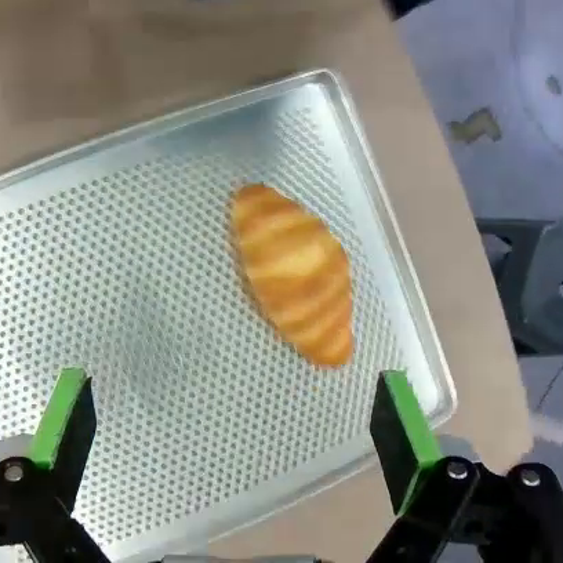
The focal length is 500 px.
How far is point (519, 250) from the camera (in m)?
1.002
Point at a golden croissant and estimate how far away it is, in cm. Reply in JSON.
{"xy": [295, 267], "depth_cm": 31.8}
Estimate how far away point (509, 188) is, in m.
1.453
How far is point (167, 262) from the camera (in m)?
0.353
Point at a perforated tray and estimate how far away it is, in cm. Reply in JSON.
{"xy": [90, 258], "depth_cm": 34.3}
